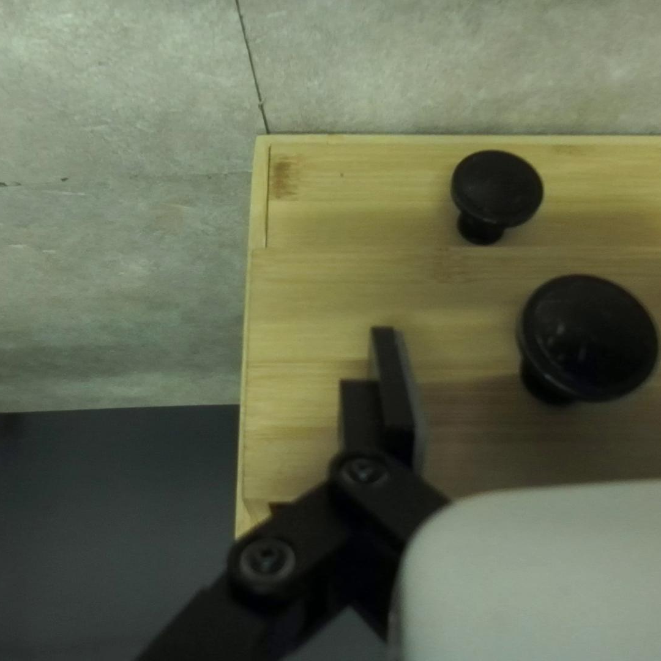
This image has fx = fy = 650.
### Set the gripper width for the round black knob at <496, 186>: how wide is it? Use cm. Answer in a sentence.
The width of the round black knob at <496, 186> is 3 centimetres.

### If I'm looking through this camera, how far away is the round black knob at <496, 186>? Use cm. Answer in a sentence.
The camera sees the round black knob at <496, 186> at a depth of 22 centimetres.

